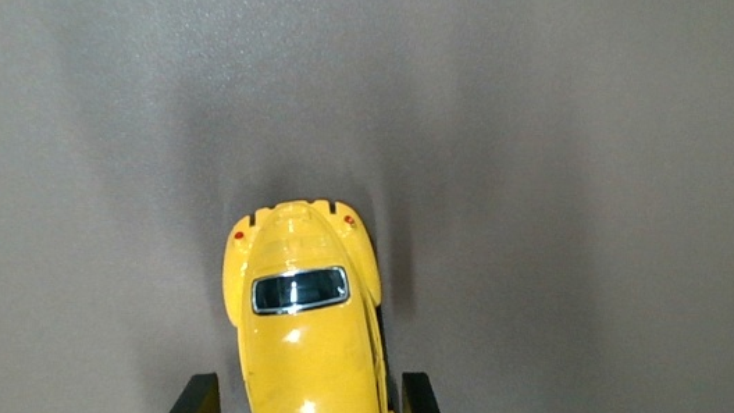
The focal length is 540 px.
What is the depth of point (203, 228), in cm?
17.5
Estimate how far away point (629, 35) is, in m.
0.171
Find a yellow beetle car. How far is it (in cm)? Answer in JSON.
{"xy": [302, 280], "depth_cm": 15.1}
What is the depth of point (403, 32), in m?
0.167
